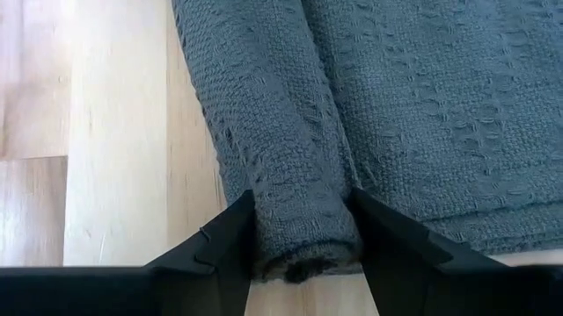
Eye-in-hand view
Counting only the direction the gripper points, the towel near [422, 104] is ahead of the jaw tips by 3 centimeters.
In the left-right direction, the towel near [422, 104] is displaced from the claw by 5 centimeters right.
